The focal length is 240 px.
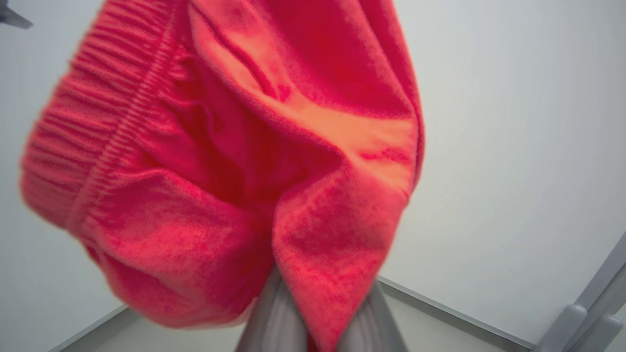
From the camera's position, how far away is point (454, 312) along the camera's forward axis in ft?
2.089

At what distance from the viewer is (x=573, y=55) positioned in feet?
1.275

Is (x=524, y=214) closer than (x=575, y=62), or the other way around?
(x=575, y=62)

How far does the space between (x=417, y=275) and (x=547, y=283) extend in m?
0.279

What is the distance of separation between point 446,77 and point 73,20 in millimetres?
679

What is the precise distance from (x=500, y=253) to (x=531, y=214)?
114 millimetres

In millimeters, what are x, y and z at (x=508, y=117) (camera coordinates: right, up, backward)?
(387, 116, -464)

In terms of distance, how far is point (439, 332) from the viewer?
2.139 feet

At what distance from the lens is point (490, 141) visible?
492 mm

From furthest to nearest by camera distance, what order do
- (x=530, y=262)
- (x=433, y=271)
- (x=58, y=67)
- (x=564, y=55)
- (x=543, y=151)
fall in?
(x=433, y=271), (x=530, y=262), (x=543, y=151), (x=564, y=55), (x=58, y=67)

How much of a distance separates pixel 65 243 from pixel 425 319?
88.7cm

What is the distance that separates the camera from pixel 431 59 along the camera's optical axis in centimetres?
49.9

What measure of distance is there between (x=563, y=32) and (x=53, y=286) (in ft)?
3.424

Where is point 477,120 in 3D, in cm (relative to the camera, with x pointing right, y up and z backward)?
(34.1, 11.6, -49.2)

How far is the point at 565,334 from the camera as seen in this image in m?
0.500

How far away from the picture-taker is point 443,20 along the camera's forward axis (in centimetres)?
46.3

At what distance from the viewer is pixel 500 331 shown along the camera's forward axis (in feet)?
1.933

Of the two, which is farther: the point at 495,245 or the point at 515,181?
the point at 495,245

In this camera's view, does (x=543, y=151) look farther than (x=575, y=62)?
Yes

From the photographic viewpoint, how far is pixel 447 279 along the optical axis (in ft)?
2.045

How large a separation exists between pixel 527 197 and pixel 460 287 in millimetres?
282

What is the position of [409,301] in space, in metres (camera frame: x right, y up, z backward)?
(0.298, -0.394, -0.738)

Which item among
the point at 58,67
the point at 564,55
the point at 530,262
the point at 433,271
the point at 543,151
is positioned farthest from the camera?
the point at 433,271
